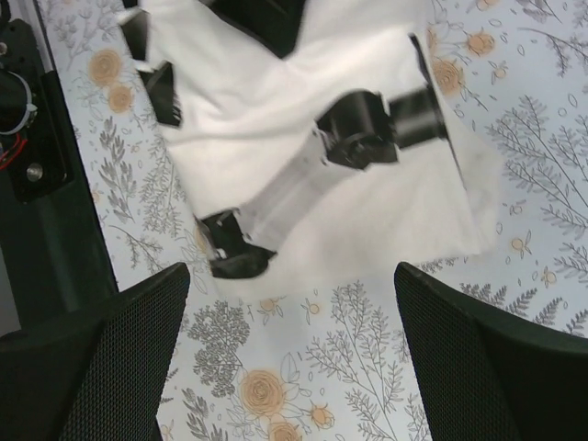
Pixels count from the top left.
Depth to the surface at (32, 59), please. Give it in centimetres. 38.9 cm
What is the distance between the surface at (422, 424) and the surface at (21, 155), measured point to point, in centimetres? 47.1 cm
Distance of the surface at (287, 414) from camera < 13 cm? no
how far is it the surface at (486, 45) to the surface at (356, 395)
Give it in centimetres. 30.6 cm
